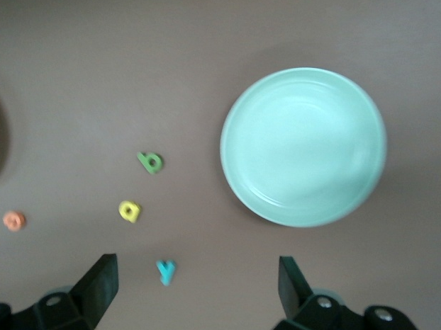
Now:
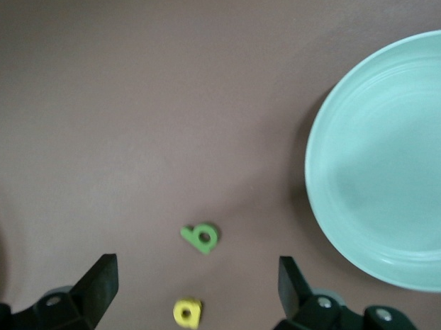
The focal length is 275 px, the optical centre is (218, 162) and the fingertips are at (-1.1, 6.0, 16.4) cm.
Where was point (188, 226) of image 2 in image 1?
[143, 153]
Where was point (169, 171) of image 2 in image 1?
[140, 113]
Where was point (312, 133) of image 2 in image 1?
[232, 110]
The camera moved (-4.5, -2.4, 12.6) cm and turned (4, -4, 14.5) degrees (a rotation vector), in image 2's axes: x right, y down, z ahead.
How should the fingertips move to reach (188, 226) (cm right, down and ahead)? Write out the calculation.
Same point in image 1: (143, 153)
Lens distortion: small
Corrected for the turn = (143, 153) rotated by (-4, 4, -14.5) degrees = (165, 188)
Shift in y = 188 − 226 = -38 px
Pixels from centre = 188 − 162 = 26 px
Depth = (focal length × move down − pixels from centre × move ahead) / shift = (275 × (-2.4) − 26 × 12.6) / (-38) = (-660 − 327.6) / (-38) = -987.6 / (-38) = 26.0 cm
Right of the camera = (x − centre x) × depth / focal length = (188 − 218) × 26.0 / 275 = -2.8 cm
Down from the camera = (y − centre y) × depth / focal length = (226 − 162) × 26.0 / 275 = 6.1 cm
From the fingertips = (right, down, depth) − fingertips = (-2.8, 6.1, 26.0) − (-1.1, 6.0, 16.4) = (-1.7, 0.1, 9.6) cm
Would the fingertips close on that exact spot? no
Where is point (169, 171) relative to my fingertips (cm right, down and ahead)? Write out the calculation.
Same point in image 1: (140, 113)
Lens distortion: small
Corrected for the turn = (140, 113) rotated by (-4, 4, -14.5) degrees = (154, 151)
Shift in y = 151 − 171 = -20 px
Pixels from centre = 151 − 162 = -11 px
Depth = (focal length × move down − pixels from centre × move ahead) / shift = (275 × (-2.4) − (-11) × 12.6) / (-20) = (-660 − (-138.6)) / (-20) = -521.4 / (-20) = 26.1 cm
Right of the camera = (x − centre x) × depth / focal length = (169 − 218) × 26.1 / 275 = -4.7 cm
Down from the camera = (y − centre y) × depth / focal length = (171 − 162) × 26.1 / 275 = 0.9 cm
From the fingertips = (right, down, depth) − fingertips = (-4.7, 0.9, 26.1) − (-1.1, 6.0, 16.4) = (-3.6, -5.1, 9.7) cm
Would the fingertips close on that exact spot? no
